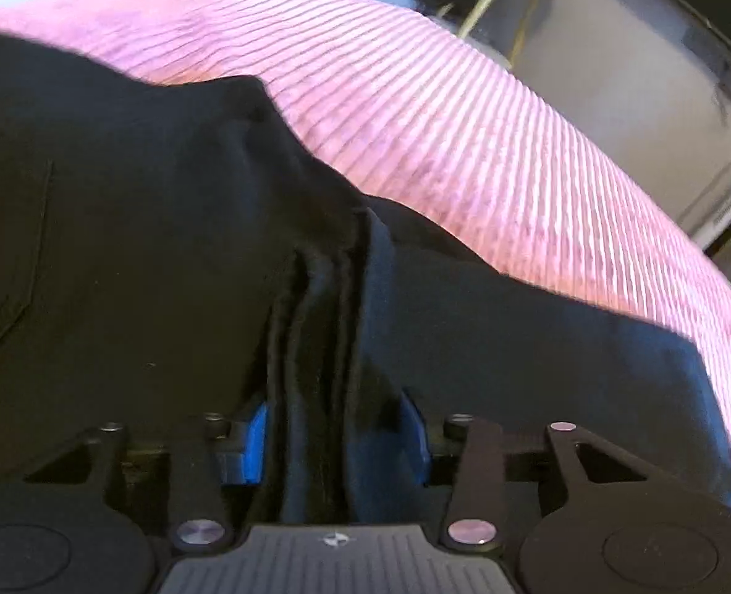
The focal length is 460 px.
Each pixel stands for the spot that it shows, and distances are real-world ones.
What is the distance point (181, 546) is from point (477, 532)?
44mm

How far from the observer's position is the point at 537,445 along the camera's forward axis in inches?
3.80

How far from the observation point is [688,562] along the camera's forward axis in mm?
46

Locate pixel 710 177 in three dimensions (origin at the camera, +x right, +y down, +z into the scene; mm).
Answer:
(1462, -489, 1489)

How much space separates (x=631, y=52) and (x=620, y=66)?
0.273 feet

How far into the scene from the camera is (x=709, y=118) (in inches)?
54.51

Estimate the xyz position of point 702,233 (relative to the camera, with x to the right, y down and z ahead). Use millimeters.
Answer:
(1350, -240, 1462)

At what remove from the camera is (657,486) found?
0.217ft

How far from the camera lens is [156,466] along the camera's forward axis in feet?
0.28

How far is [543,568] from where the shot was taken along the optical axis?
0.171 feet

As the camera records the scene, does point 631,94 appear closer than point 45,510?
No

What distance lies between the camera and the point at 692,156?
1.50m

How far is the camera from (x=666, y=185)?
5.356 ft

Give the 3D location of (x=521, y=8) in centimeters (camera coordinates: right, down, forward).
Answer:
(70.2, -124.7, 164.1)

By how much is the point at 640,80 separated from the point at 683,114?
9.00 inches

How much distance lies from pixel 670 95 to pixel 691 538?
2038mm

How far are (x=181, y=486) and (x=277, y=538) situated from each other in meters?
0.02

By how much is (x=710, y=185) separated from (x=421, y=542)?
6.894ft

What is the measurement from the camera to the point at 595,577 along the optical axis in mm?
48

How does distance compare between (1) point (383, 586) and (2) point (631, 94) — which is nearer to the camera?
(1) point (383, 586)
